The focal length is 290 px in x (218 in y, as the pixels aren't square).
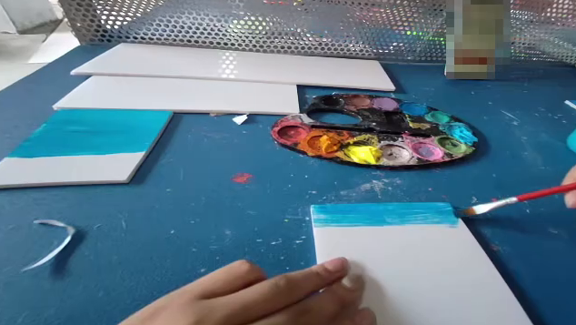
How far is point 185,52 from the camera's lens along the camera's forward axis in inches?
16.58

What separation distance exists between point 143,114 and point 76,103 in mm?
70

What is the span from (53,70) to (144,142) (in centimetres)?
20.8

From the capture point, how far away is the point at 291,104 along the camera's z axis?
33.4 cm

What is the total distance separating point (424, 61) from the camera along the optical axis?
452 millimetres

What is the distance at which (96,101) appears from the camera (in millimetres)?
324

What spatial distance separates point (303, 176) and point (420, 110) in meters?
0.191

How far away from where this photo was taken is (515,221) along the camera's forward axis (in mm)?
231

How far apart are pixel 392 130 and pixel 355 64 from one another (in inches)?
7.71

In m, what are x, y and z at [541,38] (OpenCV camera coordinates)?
(0.516, -0.321, 0.476)

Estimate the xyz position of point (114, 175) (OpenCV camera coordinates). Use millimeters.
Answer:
(-128, 10, 252)

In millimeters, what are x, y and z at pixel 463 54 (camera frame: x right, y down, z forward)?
(290, -227, 413)

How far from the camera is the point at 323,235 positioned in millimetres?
218

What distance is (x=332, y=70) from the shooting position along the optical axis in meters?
0.404

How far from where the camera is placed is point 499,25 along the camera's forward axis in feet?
1.281

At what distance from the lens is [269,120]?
314 millimetres
